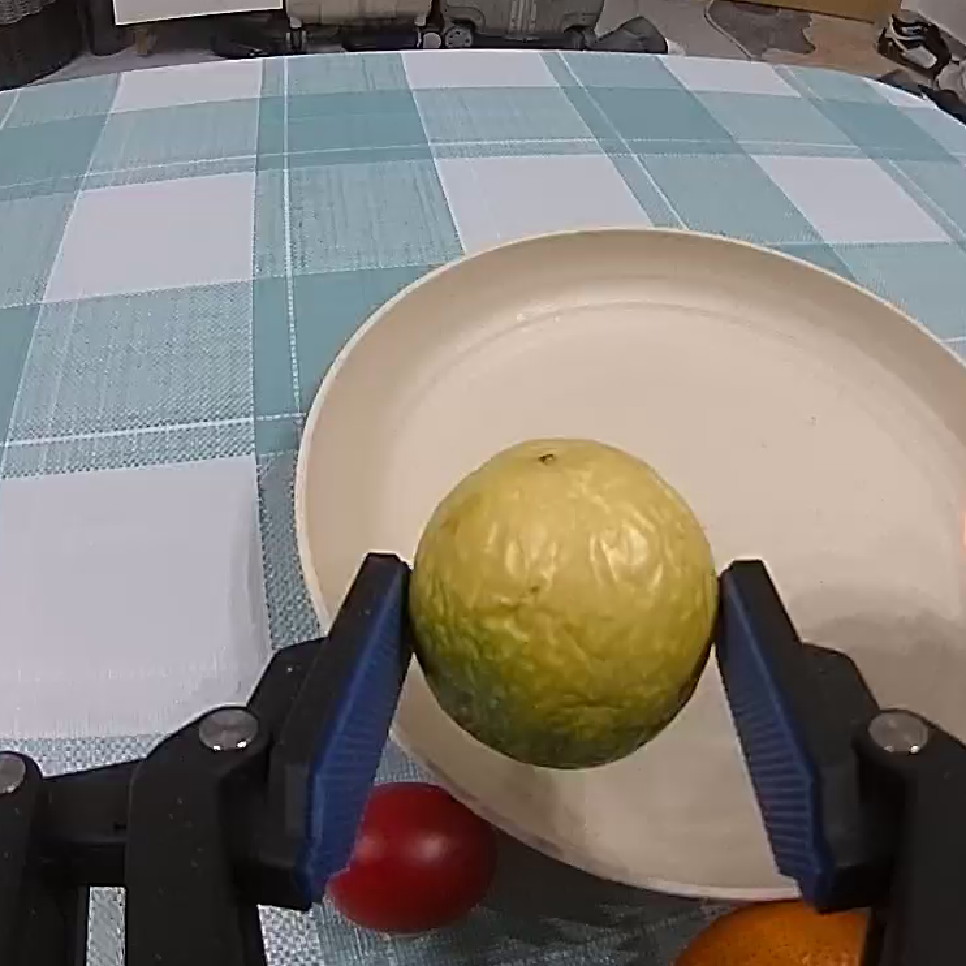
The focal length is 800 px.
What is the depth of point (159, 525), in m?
0.179
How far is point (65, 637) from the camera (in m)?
0.152
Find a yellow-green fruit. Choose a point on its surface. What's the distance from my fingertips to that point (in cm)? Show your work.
Where the fingertips would meet: pixel (560, 577), depth ≈ 13.1 cm
Yellow-green fruit: pixel (563, 603), depth ≈ 9.8 cm
Forward = object depth - fingertip depth = 9.8 - 13.1 = -3.3 cm
Right of the fingertips ≈ 0.0 cm
Down from the fingertips ≈ -0.5 cm
Straight-line distance = √(forward² + right² + down²) = √((-3.3)² + 0.0² + (-0.5)²) = 3.3 cm
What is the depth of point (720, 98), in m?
0.413
